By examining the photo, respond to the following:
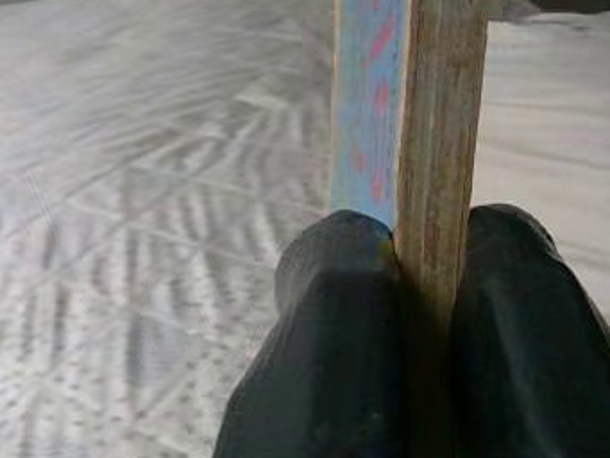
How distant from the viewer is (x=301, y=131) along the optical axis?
881 millimetres

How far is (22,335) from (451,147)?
633 millimetres

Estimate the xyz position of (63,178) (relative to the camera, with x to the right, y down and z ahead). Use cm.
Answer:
(-27.3, -5.9, 85.3)

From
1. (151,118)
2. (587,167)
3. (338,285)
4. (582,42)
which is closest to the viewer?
(338,285)

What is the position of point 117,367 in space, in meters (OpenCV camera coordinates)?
(-0.150, 0.112, 0.606)

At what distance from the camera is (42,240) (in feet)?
2.48

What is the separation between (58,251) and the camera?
74.1cm

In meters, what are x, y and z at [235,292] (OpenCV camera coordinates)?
(-0.061, 0.057, 0.664)

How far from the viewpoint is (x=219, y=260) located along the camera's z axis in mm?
704

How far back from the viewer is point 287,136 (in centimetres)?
87.7

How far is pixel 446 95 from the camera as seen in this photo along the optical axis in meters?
0.08

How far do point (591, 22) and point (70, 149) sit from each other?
616mm

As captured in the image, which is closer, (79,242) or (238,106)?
(79,242)

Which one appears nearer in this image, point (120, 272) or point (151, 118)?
point (120, 272)

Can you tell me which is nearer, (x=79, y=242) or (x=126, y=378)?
(x=126, y=378)

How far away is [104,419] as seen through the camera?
0.57 metres

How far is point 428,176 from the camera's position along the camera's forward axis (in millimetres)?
81

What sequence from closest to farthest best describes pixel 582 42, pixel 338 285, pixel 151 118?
1. pixel 338 285
2. pixel 582 42
3. pixel 151 118

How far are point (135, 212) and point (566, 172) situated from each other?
456 mm

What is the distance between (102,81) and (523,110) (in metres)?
0.67

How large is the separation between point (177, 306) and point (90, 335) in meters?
0.08

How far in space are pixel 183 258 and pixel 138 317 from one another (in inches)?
3.26

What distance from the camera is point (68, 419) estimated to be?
0.57m
